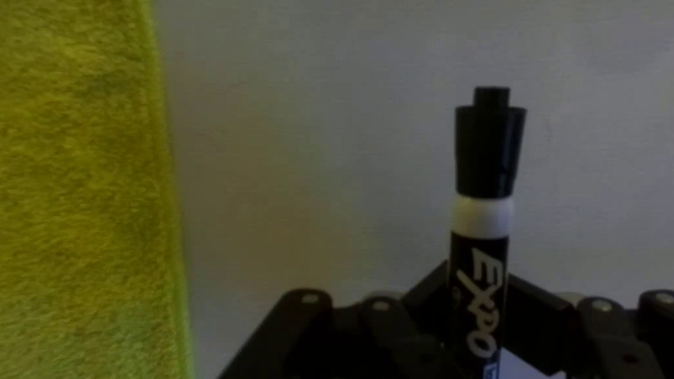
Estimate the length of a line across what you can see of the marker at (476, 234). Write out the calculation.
Actual size ≈ 1.5 cm
Edge pixels: (451, 232), (508, 238)
Apparent size = √((508 - 451)² + (238 - 232)²) = 57 px
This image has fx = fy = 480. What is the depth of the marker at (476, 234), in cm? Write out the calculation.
Distance = focal length × actual size / apparent size = 480 × 1.5 / 57 = 12.6 cm
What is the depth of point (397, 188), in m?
0.181
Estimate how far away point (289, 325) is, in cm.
11.3
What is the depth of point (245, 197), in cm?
18.4
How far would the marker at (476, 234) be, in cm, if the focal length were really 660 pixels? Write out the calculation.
Distance = focal length × actual size / apparent size = 660 × 1.5 / 57 = 17.4 cm
